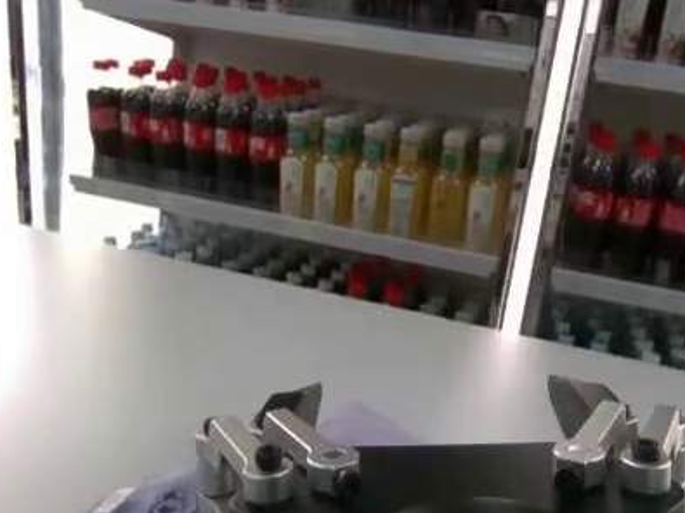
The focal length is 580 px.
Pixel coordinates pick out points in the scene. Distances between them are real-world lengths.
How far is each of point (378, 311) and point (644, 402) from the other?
0.223 meters

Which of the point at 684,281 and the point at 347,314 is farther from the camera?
the point at 684,281

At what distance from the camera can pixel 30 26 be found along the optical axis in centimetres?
131.4

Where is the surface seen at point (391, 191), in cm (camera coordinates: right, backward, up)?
(9.1, -105.0, 11.8)

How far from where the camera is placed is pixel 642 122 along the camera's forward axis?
1.171m

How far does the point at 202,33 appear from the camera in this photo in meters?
1.506

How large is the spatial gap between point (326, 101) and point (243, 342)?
100.4 cm

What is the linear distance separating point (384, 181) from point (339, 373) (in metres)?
0.703

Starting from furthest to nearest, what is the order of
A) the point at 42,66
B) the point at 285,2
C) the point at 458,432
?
the point at 42,66 → the point at 285,2 → the point at 458,432

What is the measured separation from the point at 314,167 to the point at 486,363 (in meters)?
0.750

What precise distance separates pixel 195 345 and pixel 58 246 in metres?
0.242

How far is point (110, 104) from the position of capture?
4.009 ft

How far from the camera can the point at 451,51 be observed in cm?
95.8

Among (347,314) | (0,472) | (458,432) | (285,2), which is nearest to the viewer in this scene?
(0,472)

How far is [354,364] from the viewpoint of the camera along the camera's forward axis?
406mm

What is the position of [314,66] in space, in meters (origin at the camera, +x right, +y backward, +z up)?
(-0.061, -1.409, 0.453)

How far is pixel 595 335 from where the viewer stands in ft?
3.542

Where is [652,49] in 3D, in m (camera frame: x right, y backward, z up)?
(0.514, -0.895, 0.345)

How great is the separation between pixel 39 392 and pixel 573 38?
29.92 inches

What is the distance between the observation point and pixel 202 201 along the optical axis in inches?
45.48

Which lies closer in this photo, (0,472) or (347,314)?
(0,472)

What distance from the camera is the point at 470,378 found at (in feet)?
1.305

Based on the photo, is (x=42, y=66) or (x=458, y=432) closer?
(x=458, y=432)
